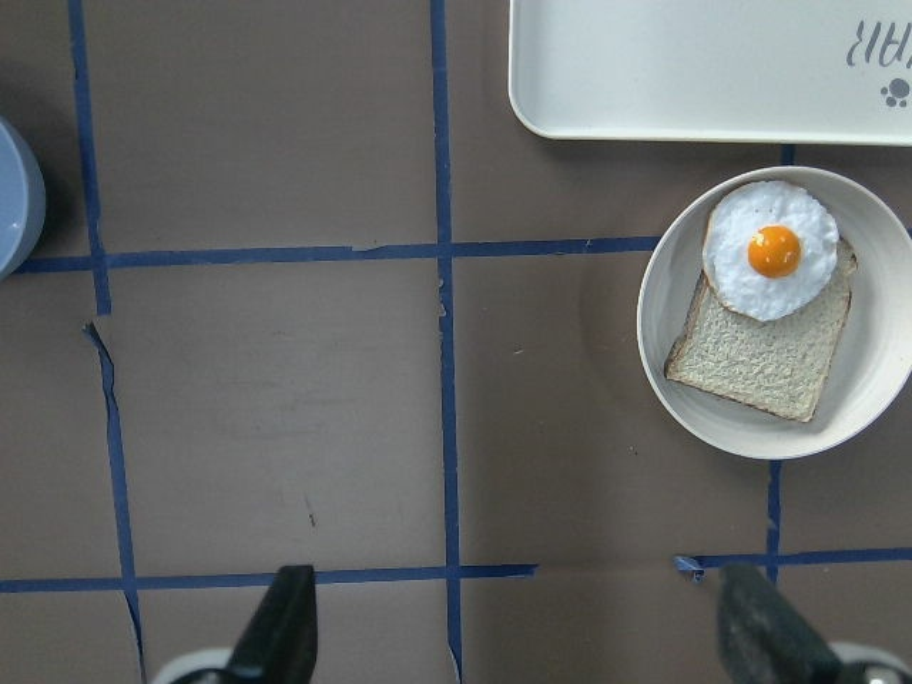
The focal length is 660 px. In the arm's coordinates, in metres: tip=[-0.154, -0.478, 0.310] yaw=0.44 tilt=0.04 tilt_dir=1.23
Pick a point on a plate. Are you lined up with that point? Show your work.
Plate: at (872, 359)
Where the gripper would land: (469, 386)
Gap right in the picture ≈ 0.287 m
Gap up in the picture ≈ 0.013 m
Picture right, in the arm's axes = (cos(yaw), sin(yaw)) = (cos(0.44), sin(0.44)) = (0.905, 0.426)
Picture up, in the arm's axes = (-sin(yaw), cos(yaw)) = (-0.426, 0.905)
Move = gap right × picture right + gap up × picture up = 0.287 × (0.905, 0.426) + 0.013 × (-0.426, 0.905) = (0.254, 0.134) m
New position = tip + move = (-0.154, -0.478) + (0.254, 0.134) = (0.100, -0.344) m
Length of the move = √(0.254² + 0.134²) = 0.287 m
Lined up (within 0.02 m)? 0.287 ≥ 0.02, so no
